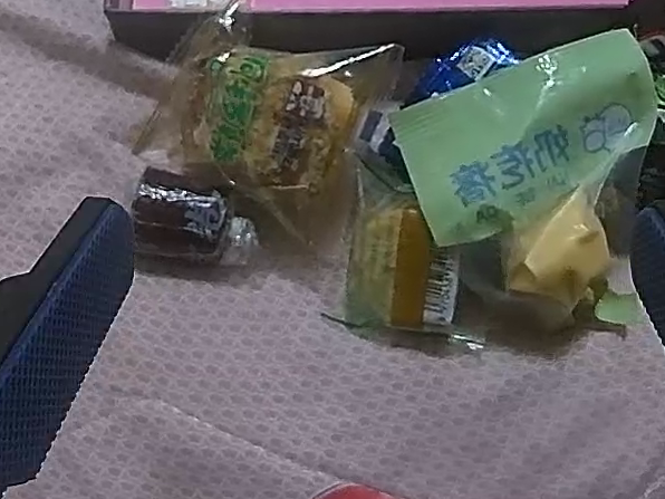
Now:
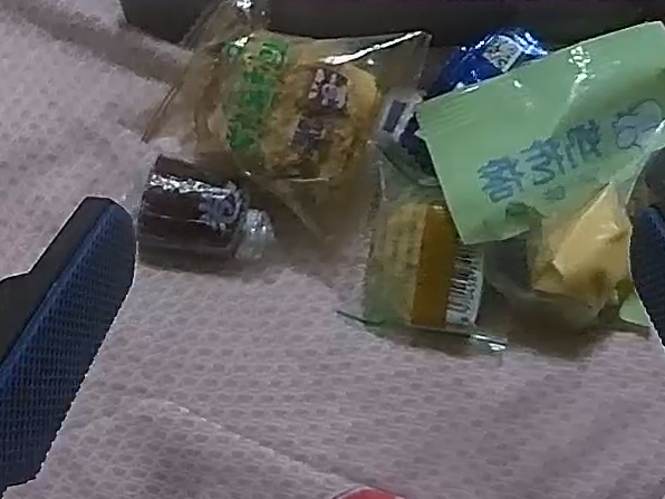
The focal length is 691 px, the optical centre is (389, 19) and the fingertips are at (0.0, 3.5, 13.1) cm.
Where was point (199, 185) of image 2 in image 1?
[186, 194]
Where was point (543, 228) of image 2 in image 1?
[515, 230]
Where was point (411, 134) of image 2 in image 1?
[388, 143]
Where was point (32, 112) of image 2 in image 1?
[28, 126]
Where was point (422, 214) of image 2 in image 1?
[398, 219]
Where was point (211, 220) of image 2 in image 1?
[198, 227]
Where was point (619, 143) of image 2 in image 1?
[588, 147]
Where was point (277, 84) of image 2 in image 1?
[257, 96]
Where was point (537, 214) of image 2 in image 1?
[507, 217]
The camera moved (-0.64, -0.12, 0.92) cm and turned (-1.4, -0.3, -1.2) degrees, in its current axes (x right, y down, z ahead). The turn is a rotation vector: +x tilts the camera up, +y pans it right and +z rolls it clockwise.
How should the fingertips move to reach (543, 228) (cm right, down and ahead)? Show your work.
Same point in image 1: (515, 230)
Lens distortion: too large to triangulate
Estimated depth ≈ 17.3 cm
Right of the camera ≈ 4.1 cm
Down from the camera ≈ 5.5 cm
From the fingertips = (right, down, depth) − fingertips = (4.1, 5.5, 17.3) − (0.0, 3.5, 13.1) = (4.1, 2.0, 4.2) cm
Would closing now pinch that exact spot? no
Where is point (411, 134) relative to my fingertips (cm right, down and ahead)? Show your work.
Same point in image 1: (388, 143)
Lens distortion: small
With the camera's turn undone = (388, 143) rotated by (1.4, 0.3, 1.2) degrees = (389, 126)
Disparity in x = 389 − 411 = -22 px
Pixels from centre = 389 − 389 = 0 px
Depth = (focal length × move right − pixels from centre × move ahead) / disparity = (691 × (-0.64) − 0 × 0.92) / (-22) = (-442.24 − 0) / (-22) = -442.24 / (-22) = 20.1 cm
Right of the camera = (x − centre x) × depth / focal length = (411 − 389) × 20.1 / 691 = 0.6 cm
Down from the camera = (y − centre y) × depth / focal length = (134 − 19) × 20.1 / 691 = 3.3 cm
From the fingertips = (right, down, depth) − fingertips = (0.6, 3.3, 20.1) − (0.0, 3.5, 13.1) = (0.6, -0.2, 7.0) cm
Would closing now pinch that exact spot? no
